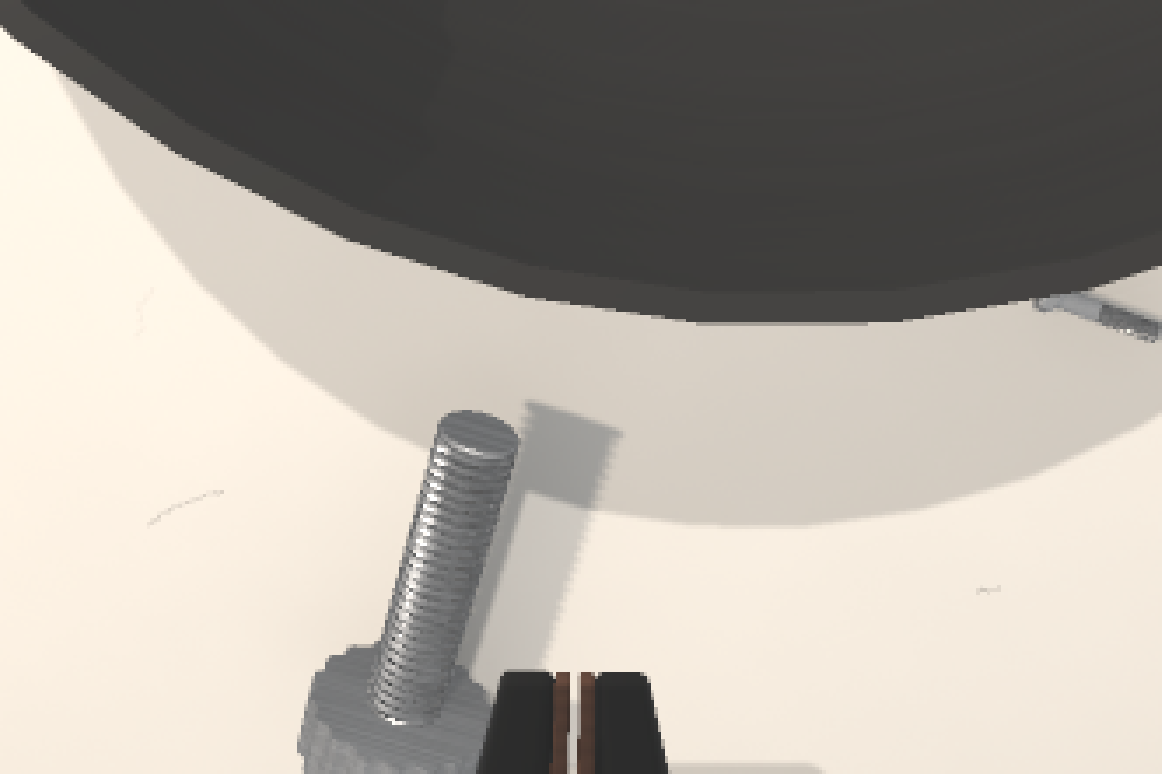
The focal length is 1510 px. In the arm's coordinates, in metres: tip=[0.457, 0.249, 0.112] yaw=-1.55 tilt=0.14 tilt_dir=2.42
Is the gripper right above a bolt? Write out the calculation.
Bolt: pixel (1104, 313)
Going straight down, the gripper lands at: (658, 248)
Offset right in the picture ≈ 0.060 m
Offset up in the picture ≈ -0.004 m
Picture right, in the arm's axes = (cos(yaw), sin(yaw)) = (cos(-1.55), sin(-1.55)) = (0.021, -1.000)
Picture up, in the arm's axes = (-sin(yaw), cos(yaw)) = (1.000, 0.021)
Move = offset right · picture right + offset up · picture up = 0.060 · (0.021, -1.000) + (-0.004) · (1.000, 0.021) = (-0.003, -0.060) m
Target = tip + move = (0.457, 0.249) + (-0.003, -0.060) = (0.454, 0.189) m
Length of the move = √((-0.003)² + (-0.060)²) = 0.060 m
Lined up (within 0.02 m)? 0.060 ≥ 0.02, so no
